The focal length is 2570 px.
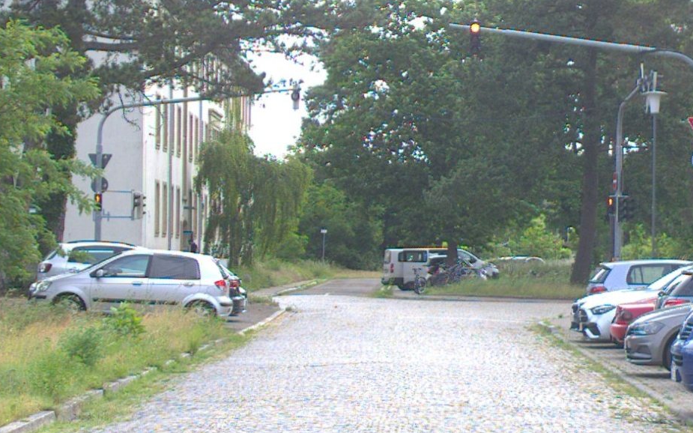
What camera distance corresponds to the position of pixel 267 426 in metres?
22.3

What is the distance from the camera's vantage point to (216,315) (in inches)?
1779

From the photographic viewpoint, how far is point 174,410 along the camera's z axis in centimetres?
2545

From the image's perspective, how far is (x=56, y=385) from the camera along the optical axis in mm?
25008

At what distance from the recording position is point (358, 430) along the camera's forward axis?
71.6 ft

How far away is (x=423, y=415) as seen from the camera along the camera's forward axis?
78.2 ft

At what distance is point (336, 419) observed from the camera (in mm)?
23207

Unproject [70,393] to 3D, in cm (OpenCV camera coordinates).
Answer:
(-266, 170, 2492)

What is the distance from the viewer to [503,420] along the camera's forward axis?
2368cm

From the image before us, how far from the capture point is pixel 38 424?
21848 millimetres
